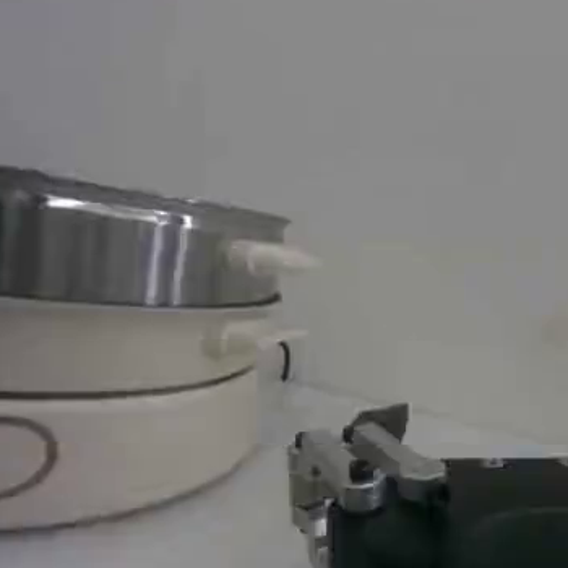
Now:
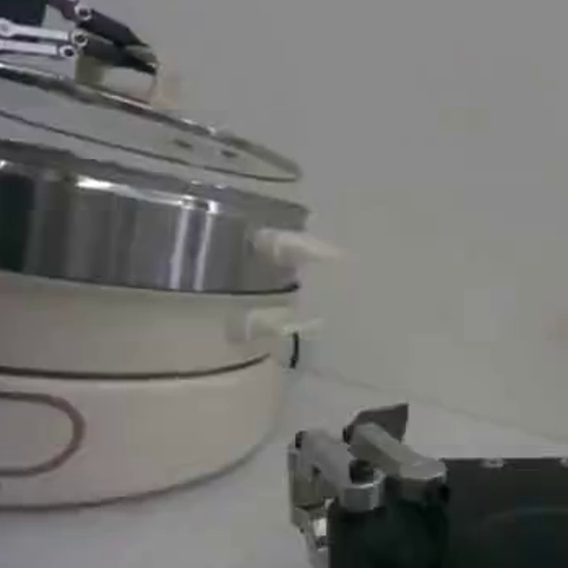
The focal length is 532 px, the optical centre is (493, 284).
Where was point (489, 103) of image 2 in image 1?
[470, 107]
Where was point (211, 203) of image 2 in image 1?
[186, 218]
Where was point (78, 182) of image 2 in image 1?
[48, 202]
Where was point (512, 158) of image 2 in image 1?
[495, 161]
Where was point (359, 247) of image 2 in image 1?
[346, 256]
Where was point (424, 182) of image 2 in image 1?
[408, 189]
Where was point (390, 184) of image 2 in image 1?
[374, 192]
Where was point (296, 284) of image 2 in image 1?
[276, 296]
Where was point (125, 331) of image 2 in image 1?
[100, 349]
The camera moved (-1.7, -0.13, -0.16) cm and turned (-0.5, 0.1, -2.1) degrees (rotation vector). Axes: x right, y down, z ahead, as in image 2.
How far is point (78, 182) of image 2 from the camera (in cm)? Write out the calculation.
Same point in image 1: (48, 202)
Lens distortion: too large to triangulate
Estimated depth ≈ 30.3 cm
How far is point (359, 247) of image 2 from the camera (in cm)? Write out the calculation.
Same point in image 1: (346, 256)
Lens distortion: small
Without the rotation = (346, 256) rotated by (0.5, -0.1, 2.1) degrees = (346, 246)
Parallax in x = 346 − 359 = -13 px
Pixels from centre = 346 − 493 = -147 px
Depth = (focal length × move right − pixels from centre × move ahead) ÷ parallax = (532 × (-1.7) − (-147) × (-0.16)) ÷ (-13) = (-904.4 − 23.52) ÷ (-13) = -927.92 ÷ (-13) = 71.4 cm
